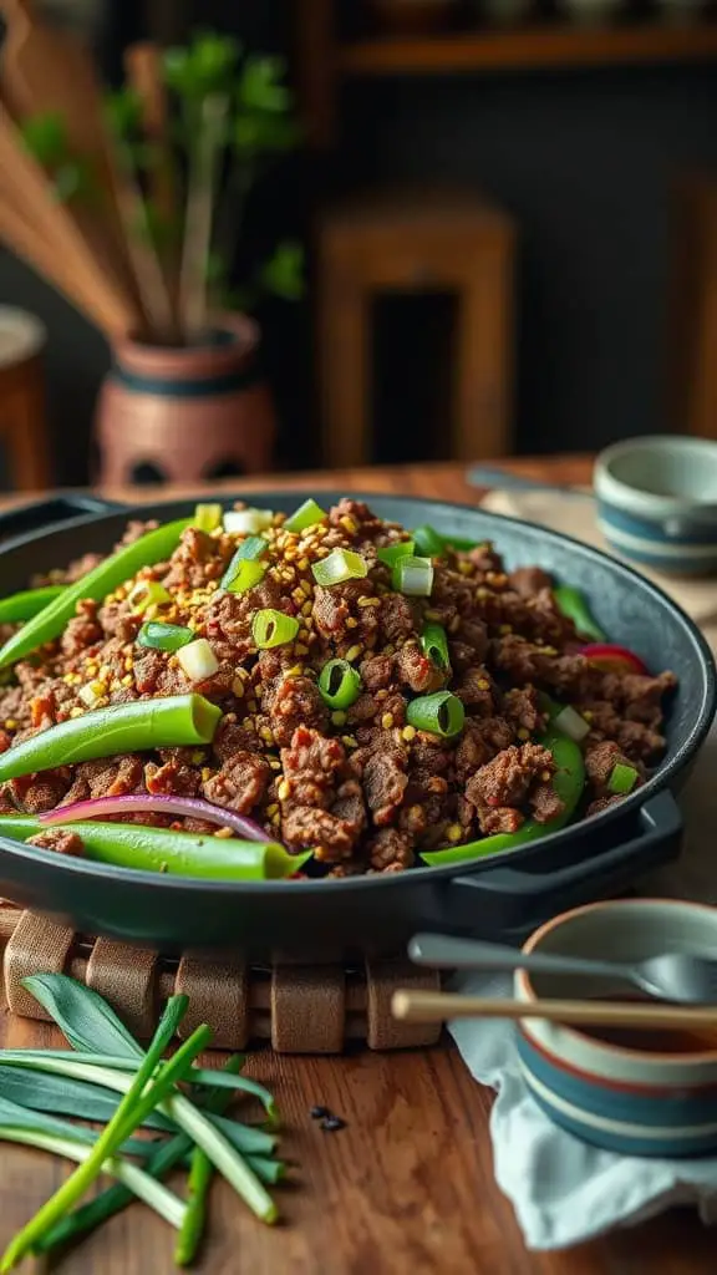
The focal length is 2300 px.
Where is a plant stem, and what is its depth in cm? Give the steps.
Position in the image: (201, 216)
Endpoints: (188, 340), (213, 94)
Span in pixels = sqrt((213 - 188)^2 + (340 - 94)^2) = 247 px
Actual span: about 20.8 cm
Distance from the camera = focal length * actual span / span in pixels = 2300 * 20.8 / 247 = 193.7 cm
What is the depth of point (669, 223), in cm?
224.4
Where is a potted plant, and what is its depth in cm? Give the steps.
Position in the image: (186, 255)
Endpoints: (186, 49), (186, 477)
Span in pixels = 477 - 49 = 428 px
Actual span: about 34.5 cm
Distance from the camera = focal length * actual span / span in pixels = 2300 * 34.5 / 428 = 185.4 cm
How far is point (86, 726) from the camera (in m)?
1.128
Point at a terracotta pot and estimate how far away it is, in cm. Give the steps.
Position in the image: (186, 410)
Endpoints: (97, 442), (262, 381)
Span in pixels = sqrt((262 - 97)^2 + (442 - 381)^2) = 176 px
Actual span: about 13.9 cm
Distance from the camera = focal length * actual span / span in pixels = 2300 * 13.9 / 176 = 181.6 cm
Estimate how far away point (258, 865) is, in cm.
107.8
